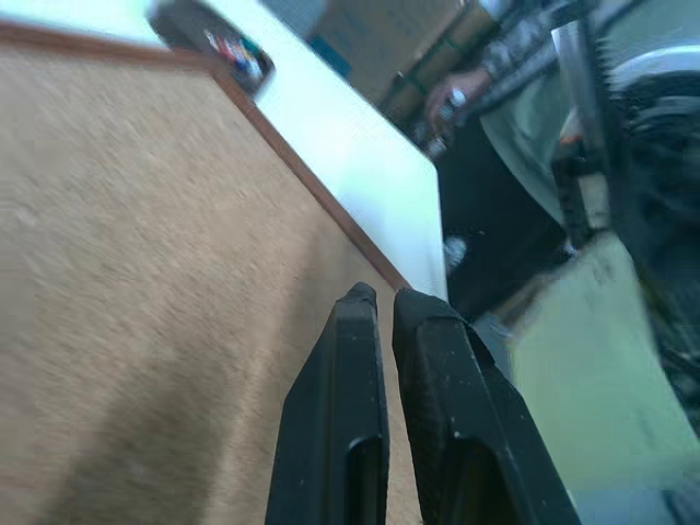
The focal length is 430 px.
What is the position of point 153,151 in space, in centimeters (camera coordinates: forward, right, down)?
(19.4, -8.9, -5.3)

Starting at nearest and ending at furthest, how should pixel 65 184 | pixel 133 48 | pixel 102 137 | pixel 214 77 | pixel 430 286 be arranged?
pixel 65 184 → pixel 102 137 → pixel 133 48 → pixel 214 77 → pixel 430 286

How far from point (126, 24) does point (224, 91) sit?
72 millimetres

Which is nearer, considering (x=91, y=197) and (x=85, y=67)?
(x=91, y=197)

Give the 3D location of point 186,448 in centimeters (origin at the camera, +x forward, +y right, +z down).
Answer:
(12.6, -4.8, 5.4)

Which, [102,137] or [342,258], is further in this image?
[342,258]

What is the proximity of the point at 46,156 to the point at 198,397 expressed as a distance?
0.10 meters

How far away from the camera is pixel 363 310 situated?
3.26 inches

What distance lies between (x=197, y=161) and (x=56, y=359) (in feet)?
0.41

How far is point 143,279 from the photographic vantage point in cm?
15.0

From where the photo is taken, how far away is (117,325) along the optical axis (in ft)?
0.44

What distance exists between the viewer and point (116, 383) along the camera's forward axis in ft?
0.40

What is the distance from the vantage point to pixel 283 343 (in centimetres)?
17.8

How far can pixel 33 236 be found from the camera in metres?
0.13

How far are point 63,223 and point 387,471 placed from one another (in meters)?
0.14

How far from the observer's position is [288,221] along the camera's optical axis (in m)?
0.24

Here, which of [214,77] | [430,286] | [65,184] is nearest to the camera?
[65,184]

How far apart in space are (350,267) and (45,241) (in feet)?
0.50

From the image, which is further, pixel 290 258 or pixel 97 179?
pixel 290 258

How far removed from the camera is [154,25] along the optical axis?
0.29 m

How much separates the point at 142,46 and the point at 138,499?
9.33 inches

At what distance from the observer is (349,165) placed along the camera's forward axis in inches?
15.39

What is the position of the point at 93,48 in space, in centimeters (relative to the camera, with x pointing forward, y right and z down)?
(20.9, -12.6, -10.8)
